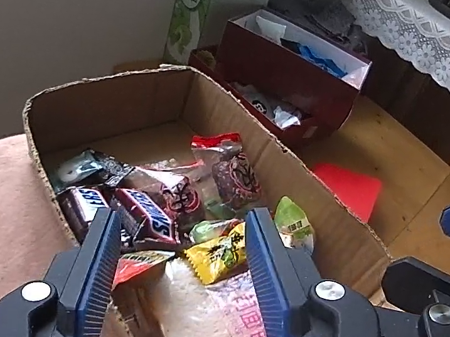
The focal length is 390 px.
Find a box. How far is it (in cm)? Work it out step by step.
Position in the image: (247, 56)
Opposite edges: (217, 47), (349, 113)
Span in the image = sqrt((349 - 217)**2 + (113 - 47)**2) = 148 px
True span ~ 30.9 cm
Depth = focal length * true span / span in the image = 390 * 30.9 / 148 = 81.4 cm
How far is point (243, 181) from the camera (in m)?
0.29
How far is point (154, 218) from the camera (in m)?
0.24
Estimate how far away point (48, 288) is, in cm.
7.7
